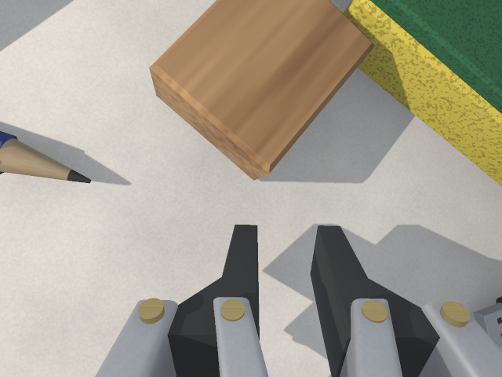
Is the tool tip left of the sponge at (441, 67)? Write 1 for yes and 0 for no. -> 1
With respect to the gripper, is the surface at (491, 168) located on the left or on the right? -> Going by the photo, right.
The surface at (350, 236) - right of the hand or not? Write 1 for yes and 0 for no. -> 1
